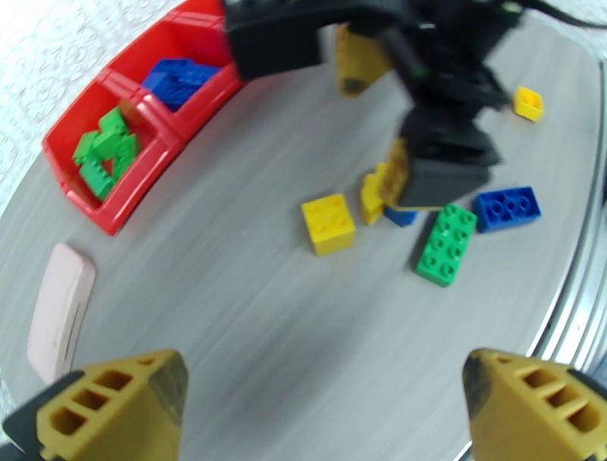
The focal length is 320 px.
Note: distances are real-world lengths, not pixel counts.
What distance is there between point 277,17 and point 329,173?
19.4 cm

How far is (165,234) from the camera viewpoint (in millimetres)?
284

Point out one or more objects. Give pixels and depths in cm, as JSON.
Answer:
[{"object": "small yellow brick", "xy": [529, 105], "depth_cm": 28.8}, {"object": "flat blue eight-stud brick", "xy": [507, 208], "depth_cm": 25.1}]

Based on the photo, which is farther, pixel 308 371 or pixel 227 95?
pixel 227 95

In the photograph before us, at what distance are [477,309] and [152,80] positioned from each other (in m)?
0.434

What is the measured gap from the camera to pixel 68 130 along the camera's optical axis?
29.1 centimetres

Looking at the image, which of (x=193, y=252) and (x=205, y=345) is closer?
(x=205, y=345)

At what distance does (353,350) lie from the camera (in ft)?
0.763

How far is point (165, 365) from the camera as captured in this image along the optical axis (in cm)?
7.8

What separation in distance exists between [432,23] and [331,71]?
244mm

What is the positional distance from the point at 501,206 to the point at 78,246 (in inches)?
17.75

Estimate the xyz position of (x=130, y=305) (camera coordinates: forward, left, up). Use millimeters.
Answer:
(260, 183, -83)

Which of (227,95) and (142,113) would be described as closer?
(142,113)

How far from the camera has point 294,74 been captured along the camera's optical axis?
1.140 ft

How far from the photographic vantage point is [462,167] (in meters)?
0.141

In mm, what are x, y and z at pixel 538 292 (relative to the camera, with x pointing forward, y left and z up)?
(231, -201, -65)

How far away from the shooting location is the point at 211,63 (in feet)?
1.153

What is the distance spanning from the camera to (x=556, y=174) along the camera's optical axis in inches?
10.65
